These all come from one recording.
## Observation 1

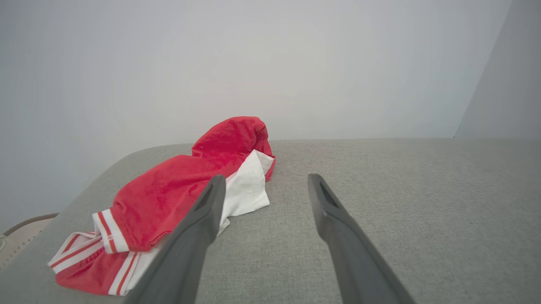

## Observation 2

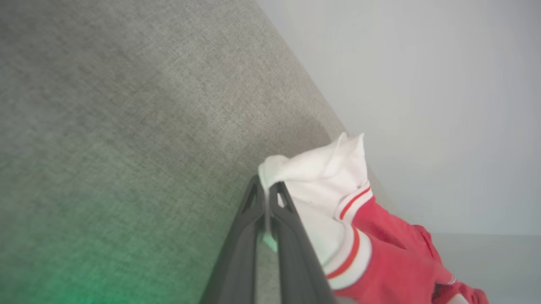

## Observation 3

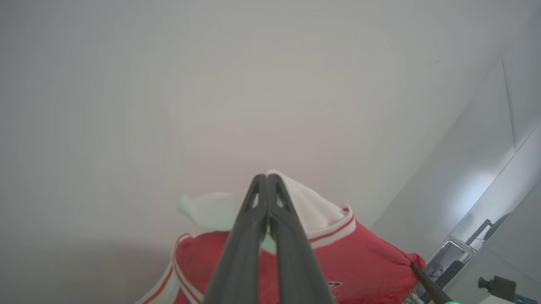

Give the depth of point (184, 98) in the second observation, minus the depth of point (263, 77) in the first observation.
-41.8 cm.
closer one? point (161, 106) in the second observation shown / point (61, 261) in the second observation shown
Point (61, 261) in the second observation shown.
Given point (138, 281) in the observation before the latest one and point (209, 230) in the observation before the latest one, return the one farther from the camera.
Point (209, 230) in the observation before the latest one.
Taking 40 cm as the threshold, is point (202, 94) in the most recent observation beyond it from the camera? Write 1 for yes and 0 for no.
0
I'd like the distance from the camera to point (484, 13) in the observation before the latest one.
20.6 cm.
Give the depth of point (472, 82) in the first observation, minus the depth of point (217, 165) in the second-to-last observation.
48.0 cm.
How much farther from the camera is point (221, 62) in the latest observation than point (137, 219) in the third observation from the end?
4.0 cm.
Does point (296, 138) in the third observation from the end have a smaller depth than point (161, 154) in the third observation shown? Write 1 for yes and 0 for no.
0
